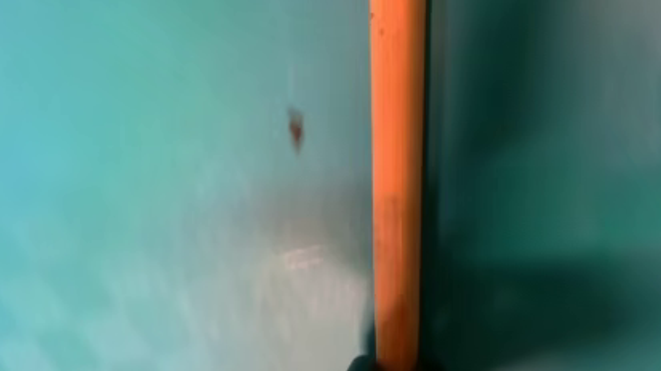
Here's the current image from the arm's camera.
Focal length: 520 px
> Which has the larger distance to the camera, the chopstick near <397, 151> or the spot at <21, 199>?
the spot at <21, 199>
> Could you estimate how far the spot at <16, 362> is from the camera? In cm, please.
about 12.3 centimetres
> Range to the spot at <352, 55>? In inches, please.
about 2.9 inches
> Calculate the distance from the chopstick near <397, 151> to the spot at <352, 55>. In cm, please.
about 1.5 centimetres
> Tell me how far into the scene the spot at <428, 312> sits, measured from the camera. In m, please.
about 0.086 metres
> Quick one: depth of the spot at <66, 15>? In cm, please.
about 8.6 centimetres
